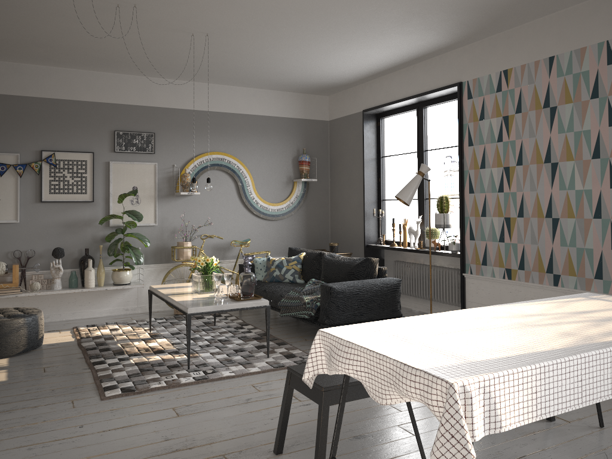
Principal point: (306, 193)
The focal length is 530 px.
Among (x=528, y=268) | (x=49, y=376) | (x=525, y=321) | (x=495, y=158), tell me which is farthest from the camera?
(x=495, y=158)

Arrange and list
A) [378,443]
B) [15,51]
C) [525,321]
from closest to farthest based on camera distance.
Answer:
[525,321], [378,443], [15,51]

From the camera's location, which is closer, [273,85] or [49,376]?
[49,376]

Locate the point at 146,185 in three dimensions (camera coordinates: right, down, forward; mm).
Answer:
(-2026, -99, 6728)

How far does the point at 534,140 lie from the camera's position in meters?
4.84

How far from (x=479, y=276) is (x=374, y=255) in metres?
2.01

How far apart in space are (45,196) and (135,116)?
4.74 feet

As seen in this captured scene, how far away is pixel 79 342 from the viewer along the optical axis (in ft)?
16.9

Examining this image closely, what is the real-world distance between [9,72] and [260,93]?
3.13 metres

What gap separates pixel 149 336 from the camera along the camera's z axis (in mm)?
5333

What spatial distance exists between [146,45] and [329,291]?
3.14m

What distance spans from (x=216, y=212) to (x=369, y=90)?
2.64 meters

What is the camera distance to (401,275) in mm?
6794

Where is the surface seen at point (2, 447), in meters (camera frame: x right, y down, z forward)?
(-1.67, 1.40, 2.91)

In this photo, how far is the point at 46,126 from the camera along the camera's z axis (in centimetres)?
622

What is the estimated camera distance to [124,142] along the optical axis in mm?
6611

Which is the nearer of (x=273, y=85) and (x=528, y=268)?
(x=528, y=268)

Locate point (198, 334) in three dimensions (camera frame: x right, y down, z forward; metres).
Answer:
(-1.09, 1.44, 5.38)

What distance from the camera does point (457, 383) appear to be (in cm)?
157

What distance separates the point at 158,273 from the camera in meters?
6.79

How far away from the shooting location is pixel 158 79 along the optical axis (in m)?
6.86

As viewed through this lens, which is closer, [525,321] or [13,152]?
[525,321]

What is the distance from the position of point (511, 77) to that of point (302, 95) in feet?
11.4
